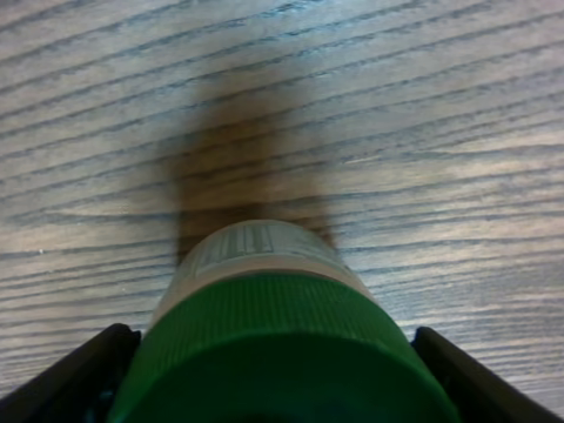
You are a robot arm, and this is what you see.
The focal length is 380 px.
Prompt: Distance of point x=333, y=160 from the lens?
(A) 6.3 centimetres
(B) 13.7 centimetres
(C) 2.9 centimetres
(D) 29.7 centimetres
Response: (B)

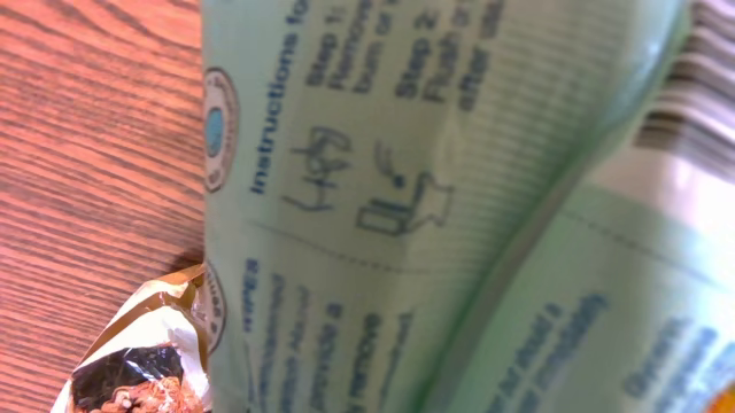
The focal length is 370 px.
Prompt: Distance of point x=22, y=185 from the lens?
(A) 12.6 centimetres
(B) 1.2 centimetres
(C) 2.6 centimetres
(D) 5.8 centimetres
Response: (A)

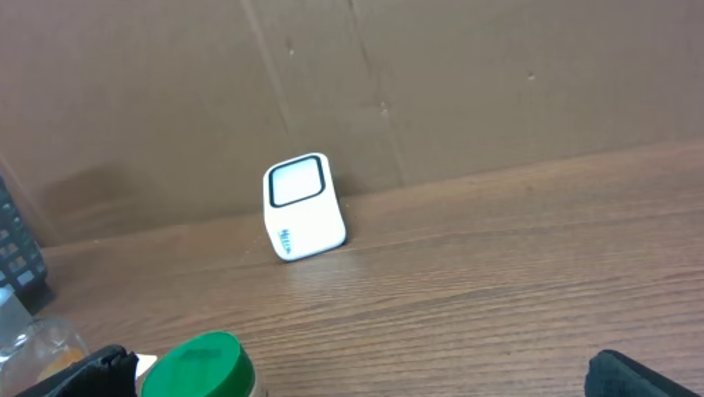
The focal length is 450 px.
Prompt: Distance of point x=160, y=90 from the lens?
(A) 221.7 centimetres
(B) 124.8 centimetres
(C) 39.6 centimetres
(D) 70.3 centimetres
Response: (D)

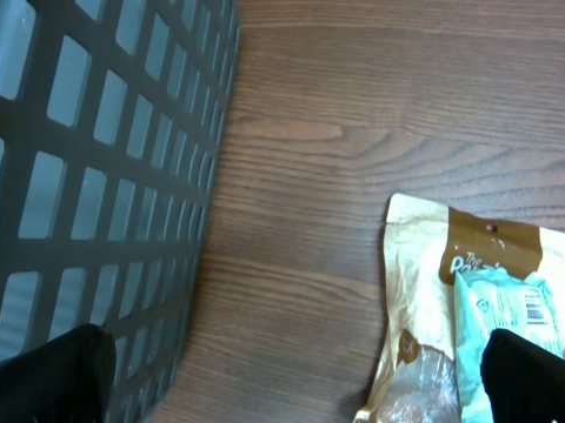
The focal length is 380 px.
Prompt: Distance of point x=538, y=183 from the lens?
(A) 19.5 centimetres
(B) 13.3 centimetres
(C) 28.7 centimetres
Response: (C)

